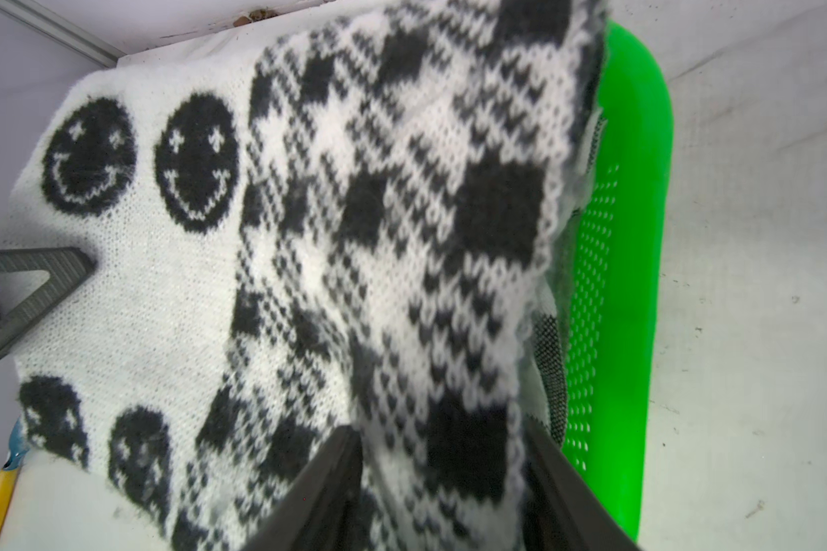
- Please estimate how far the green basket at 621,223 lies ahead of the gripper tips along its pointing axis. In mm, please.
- 69 millimeters.
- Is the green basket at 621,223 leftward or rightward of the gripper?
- Right.
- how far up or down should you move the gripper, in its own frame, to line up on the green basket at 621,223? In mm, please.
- 35 millimeters up.
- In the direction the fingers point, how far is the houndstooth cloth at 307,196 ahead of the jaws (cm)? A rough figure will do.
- 5 centimeters.
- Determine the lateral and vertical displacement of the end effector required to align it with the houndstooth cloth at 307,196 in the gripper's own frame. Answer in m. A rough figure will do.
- 0.04 meters to the left, 0.05 meters up.
